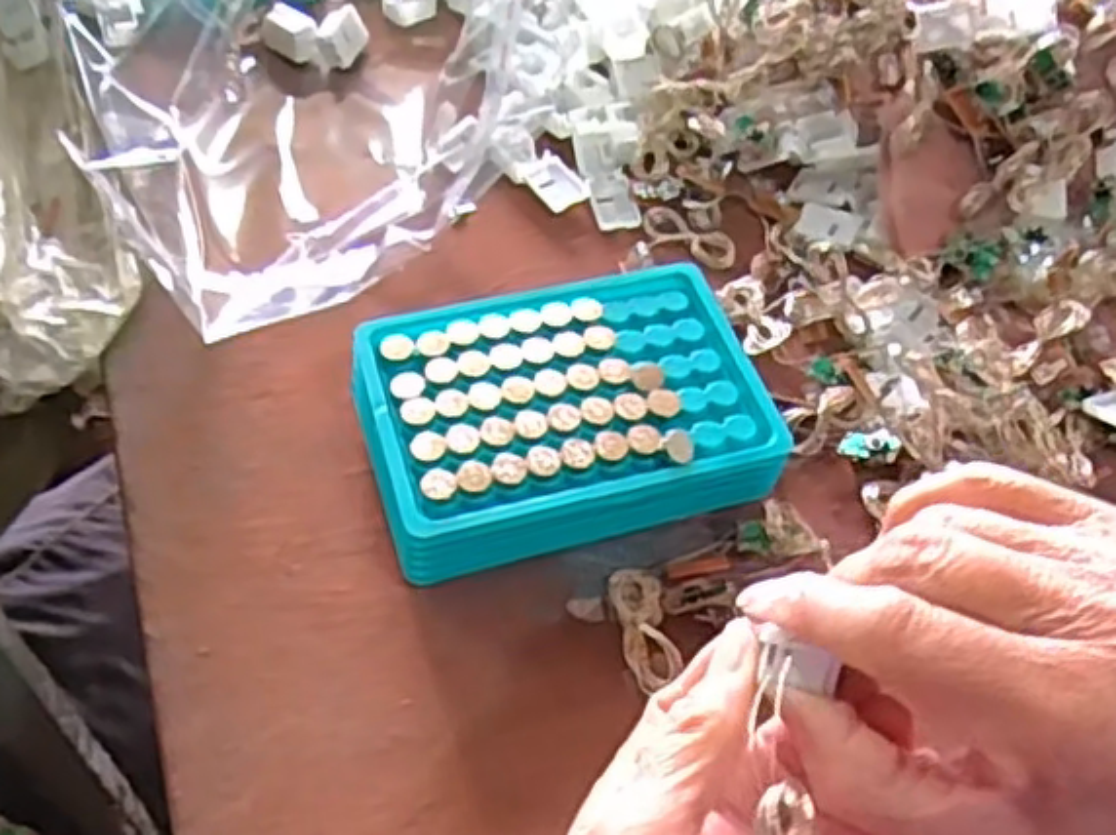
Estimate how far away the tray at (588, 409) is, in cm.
39.6
